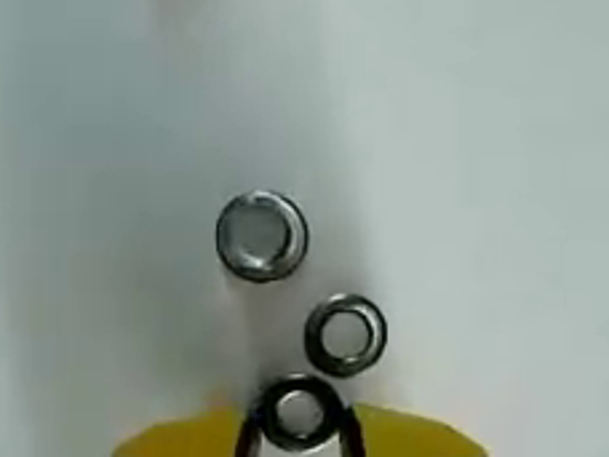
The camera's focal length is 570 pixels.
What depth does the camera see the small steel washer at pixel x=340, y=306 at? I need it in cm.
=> 12.8
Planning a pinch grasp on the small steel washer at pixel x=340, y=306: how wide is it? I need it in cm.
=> 1.9
